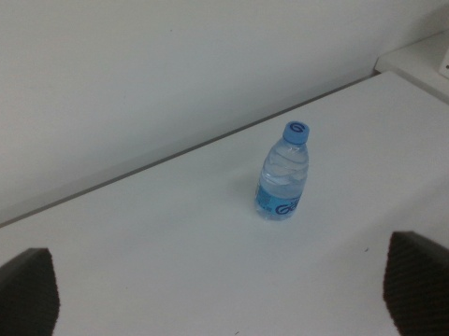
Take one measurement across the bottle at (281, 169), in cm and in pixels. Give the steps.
Actual size ≈ 5.9 cm
Edge pixels: (264, 165), (306, 177)
Size in pixels = √((306 − 264)² + (177 − 165)²) = 44 px
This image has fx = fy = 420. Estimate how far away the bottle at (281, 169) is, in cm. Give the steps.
Distance from the camera = focal length × actual size / size in pixels = 420 × 5.9 / 44 = 56.3 cm
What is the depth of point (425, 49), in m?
1.01
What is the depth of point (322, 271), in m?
0.58
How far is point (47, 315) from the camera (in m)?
0.09
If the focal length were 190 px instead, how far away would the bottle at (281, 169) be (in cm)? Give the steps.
Distance from the camera = focal length × actual size / size in pixels = 190 × 5.9 / 44 = 25.5 cm
